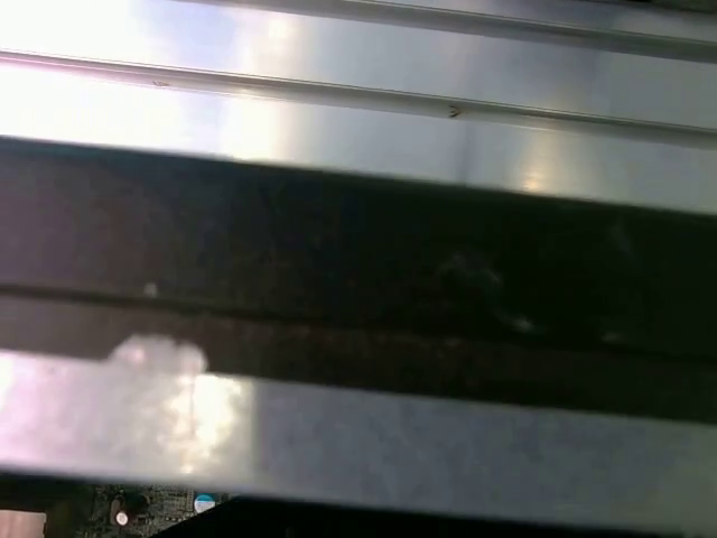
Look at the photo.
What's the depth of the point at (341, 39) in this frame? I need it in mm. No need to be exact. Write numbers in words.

Two hundred millimetres.

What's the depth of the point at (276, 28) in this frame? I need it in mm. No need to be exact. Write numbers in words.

One hundred ninety-eight millimetres.

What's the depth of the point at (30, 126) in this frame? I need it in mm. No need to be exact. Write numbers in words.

One hundred ninety-seven millimetres.

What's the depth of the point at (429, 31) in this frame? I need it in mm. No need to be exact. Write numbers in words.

Two hundred one millimetres.

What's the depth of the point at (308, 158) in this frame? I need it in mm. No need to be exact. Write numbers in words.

Two hundred eight millimetres.

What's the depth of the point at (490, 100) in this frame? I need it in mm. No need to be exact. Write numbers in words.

Two hundred three millimetres.

